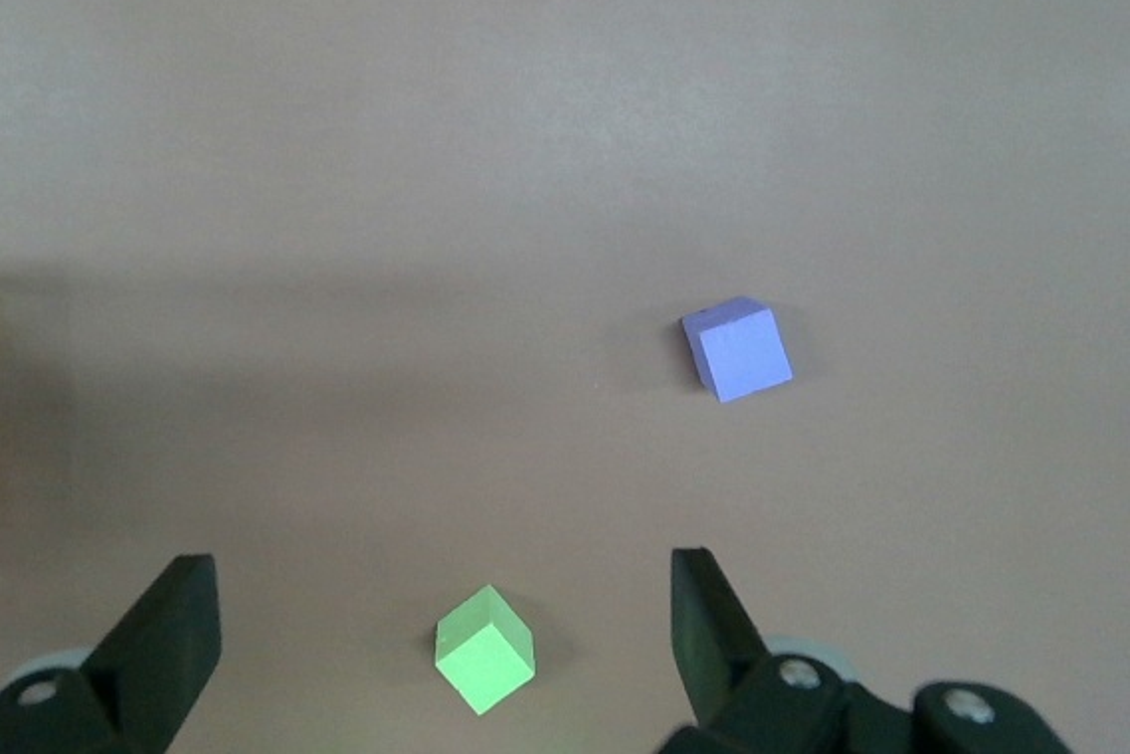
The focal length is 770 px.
For the matte light-blue foam cube seen at (735, 337) to end up horizontally centred in the image, which way sideways does it need to move? -> Left
The matte light-blue foam cube seen at (735, 337) narrower than 0.03 meters? Return a boolean. -> False
Which horizontal direction in the frame leads the matte light-blue foam cube seen at (735, 337) to the lime-green cube seen at (482, 635)? -> Left
Is the lime-green cube seen at (482, 635) narrow enough to fit between gripper fingers opened all the way to 0.05 meters? Return a boolean. -> False
In the image, does the matte light-blue foam cube seen at (735, 337) appear up or down from the lime-green cube seen at (482, 635)? -> Up
